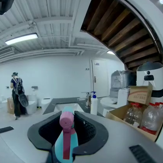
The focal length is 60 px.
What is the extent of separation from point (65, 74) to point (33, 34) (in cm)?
192.9

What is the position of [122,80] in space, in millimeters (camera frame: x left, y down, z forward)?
(-953, -39, 1272)

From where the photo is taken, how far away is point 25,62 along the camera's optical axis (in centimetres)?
196.4

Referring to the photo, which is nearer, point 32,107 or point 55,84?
point 32,107

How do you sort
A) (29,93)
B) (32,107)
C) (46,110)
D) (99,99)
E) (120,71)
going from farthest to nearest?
(99,99) → (29,93) → (32,107) → (120,71) → (46,110)

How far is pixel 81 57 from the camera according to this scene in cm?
284.0

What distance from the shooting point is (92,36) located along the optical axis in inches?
62.41

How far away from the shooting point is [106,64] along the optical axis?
3270 millimetres

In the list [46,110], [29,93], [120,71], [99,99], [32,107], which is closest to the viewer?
[46,110]

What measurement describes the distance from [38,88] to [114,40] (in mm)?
3294

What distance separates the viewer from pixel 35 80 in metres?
2.130

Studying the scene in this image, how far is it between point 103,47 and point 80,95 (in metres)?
2.425

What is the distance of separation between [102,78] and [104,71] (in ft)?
1.187

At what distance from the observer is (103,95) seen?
3.126 meters

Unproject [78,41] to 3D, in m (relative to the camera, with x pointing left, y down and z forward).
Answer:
(0.087, -1.636, 2.184)

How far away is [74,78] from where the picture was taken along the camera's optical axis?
268.8 cm

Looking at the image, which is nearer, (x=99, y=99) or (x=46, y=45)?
(x=46, y=45)

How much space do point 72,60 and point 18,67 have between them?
2.776m

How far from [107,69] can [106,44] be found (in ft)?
5.867

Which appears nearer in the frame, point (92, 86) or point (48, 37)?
point (48, 37)

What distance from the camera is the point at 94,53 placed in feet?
10.156

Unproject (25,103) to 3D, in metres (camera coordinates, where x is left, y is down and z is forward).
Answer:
(1.838, 0.768, 1.318)

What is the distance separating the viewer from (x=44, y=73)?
2.267m
